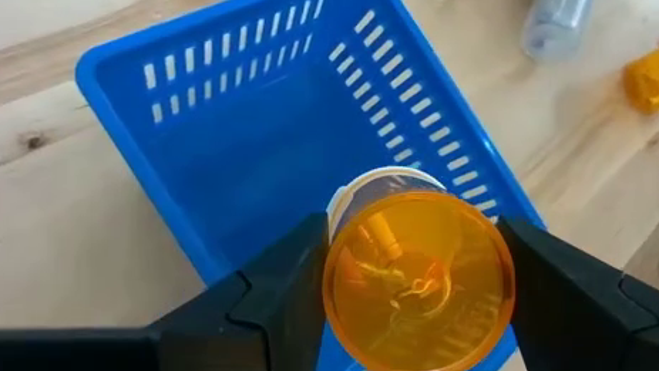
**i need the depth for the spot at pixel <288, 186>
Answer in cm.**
20cm

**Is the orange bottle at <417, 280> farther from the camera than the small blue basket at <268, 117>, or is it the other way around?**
the small blue basket

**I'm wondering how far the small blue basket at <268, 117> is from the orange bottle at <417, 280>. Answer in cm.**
13cm

